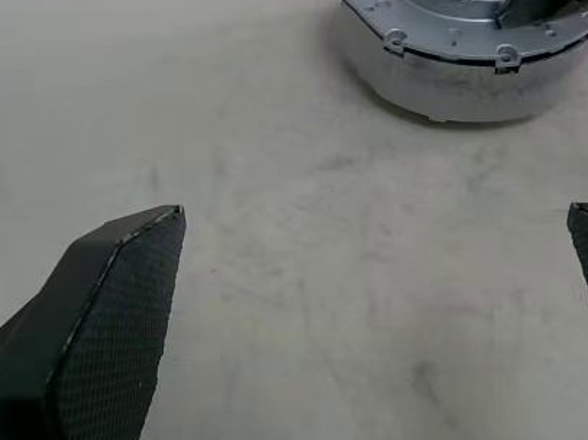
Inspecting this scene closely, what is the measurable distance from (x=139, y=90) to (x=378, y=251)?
112 mm

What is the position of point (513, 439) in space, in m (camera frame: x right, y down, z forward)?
(0.050, 0.050, 0.132)

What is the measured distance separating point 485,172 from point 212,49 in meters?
0.117

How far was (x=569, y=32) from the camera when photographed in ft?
0.547

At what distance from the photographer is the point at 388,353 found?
14.7 cm

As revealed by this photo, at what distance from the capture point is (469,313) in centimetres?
15.2

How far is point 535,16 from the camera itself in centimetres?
16.8

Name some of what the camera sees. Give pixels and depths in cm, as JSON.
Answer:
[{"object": "motor housing", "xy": [458, 89], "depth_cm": 17.3}]

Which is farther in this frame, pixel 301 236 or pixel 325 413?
pixel 301 236

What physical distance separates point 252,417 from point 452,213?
8.2 centimetres

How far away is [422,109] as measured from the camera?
0.610 ft

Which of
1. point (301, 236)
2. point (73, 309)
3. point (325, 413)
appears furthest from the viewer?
point (301, 236)

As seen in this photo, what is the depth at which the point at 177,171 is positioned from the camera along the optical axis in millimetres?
189

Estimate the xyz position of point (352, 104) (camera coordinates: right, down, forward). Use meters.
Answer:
(0.021, -0.041, 0.203)

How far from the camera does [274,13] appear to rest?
0.239 meters

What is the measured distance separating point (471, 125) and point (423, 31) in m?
0.038

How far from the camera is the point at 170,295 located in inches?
3.88

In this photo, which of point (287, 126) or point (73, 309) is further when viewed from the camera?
point (287, 126)
